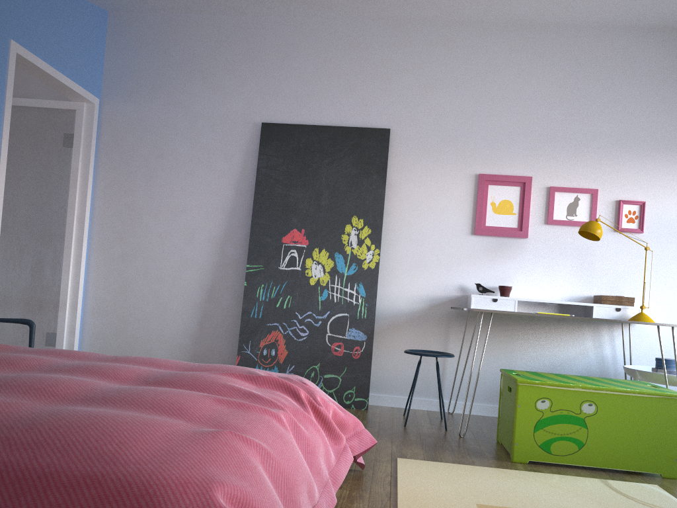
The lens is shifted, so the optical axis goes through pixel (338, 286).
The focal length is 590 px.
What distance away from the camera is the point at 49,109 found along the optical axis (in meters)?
4.42

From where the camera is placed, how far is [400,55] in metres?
4.30

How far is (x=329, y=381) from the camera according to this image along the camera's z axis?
4.08 m

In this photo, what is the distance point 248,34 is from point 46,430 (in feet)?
12.9

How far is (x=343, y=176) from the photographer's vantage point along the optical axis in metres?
4.25

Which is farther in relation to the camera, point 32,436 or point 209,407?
point 209,407

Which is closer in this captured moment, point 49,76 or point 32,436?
point 32,436

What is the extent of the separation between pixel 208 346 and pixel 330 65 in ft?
7.47

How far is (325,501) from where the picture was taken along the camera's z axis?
1686 mm

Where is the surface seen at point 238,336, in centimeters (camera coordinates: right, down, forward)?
(-75, 37, 436)

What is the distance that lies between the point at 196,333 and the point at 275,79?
199 centimetres

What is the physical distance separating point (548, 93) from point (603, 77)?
15.6 inches

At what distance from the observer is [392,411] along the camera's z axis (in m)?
4.04

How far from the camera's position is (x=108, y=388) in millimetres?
1581

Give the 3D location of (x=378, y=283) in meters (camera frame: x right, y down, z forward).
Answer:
(0.29, -0.02, 4.27)

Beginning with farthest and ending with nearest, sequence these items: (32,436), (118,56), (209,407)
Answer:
(118,56) → (209,407) → (32,436)

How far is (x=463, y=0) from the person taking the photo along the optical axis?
3.71 metres

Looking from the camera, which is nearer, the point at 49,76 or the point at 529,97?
the point at 49,76

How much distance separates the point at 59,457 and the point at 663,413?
2788mm

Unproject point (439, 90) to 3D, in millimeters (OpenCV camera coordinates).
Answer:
(740, -1427, 4266)

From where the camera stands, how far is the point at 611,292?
13.5ft

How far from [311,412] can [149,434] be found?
0.79 metres

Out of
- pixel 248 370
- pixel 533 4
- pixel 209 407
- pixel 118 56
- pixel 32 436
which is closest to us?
pixel 32 436
